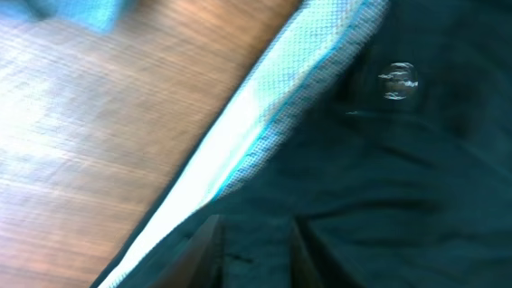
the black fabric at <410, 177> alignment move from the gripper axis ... right 8.3 centimeters / down 2.3 centimeters
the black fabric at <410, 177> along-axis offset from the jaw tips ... 5.9 centimeters
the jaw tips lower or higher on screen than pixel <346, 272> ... higher
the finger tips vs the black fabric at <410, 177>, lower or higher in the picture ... lower
